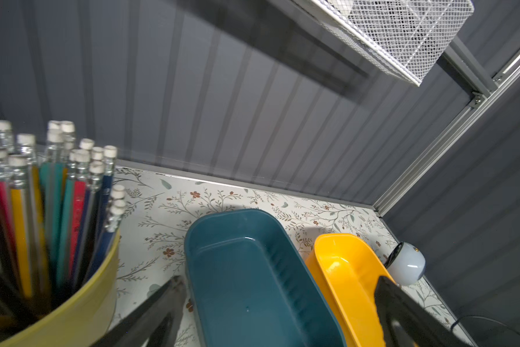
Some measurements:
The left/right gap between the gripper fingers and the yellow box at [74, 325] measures 4.9 inches left.
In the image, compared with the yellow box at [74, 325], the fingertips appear higher.
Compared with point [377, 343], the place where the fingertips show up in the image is higher.
